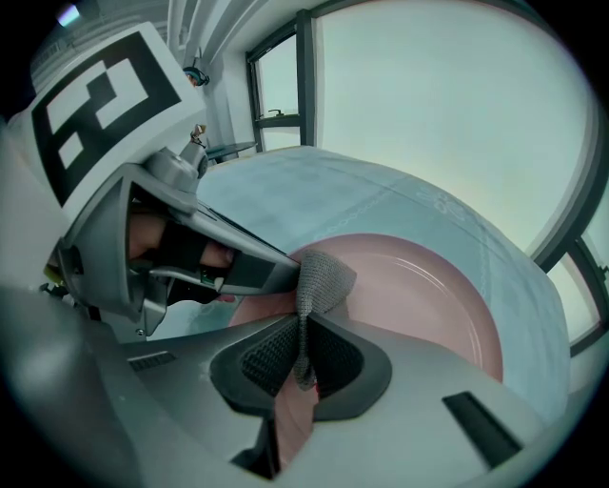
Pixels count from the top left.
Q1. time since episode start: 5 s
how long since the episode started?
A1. 5 s

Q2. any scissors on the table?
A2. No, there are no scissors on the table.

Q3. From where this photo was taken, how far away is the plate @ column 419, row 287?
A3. 0.131 m

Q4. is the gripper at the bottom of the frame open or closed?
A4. It's closed, pinching what it holds between its jaws.

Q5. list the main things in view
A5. grey cloth, pink plate, light blue table cover, two grippers, black-and-white marker, windows

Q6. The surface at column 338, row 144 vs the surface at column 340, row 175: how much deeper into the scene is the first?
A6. 0.524 m

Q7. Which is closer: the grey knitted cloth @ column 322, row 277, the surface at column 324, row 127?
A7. The grey knitted cloth @ column 322, row 277

